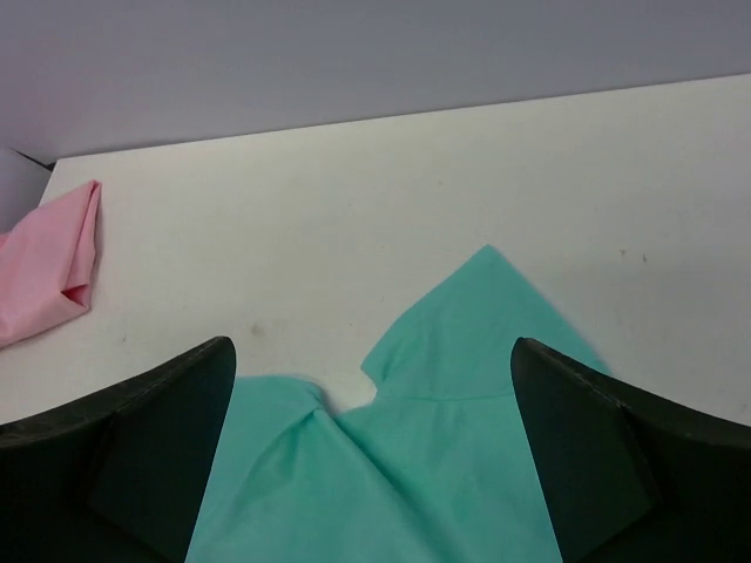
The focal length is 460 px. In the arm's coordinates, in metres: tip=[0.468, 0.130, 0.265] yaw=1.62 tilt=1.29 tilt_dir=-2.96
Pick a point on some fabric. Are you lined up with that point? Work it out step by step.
Fabric: at (420, 475)
Where the gripper would land if lowered straight down: (492, 421)
Error right in the picture ≈ -0.060 m
Error up in the picture ≈ -0.040 m
Picture right, in the arm's axes = (cos(yaw), sin(yaw)) = (cos(1.62), sin(1.62)) = (-0.049, 0.999)
Picture up, in the arm's axes = (-sin(yaw), cos(yaw)) = (-0.999, -0.049)
Move = error right · picture right + error up · picture up = -0.060 · (-0.049, 0.999) + (-0.040) · (-0.999, -0.049) = (0.043, -0.058) m
Target = tip + move = (0.468, 0.130) + (0.043, -0.058) = (0.511, 0.072) m
Length of the move = √(0.043² + (-0.058)²) = 0.072 m
Lined up (within 0.02 m)? 0.072 ≥ 0.02, so no
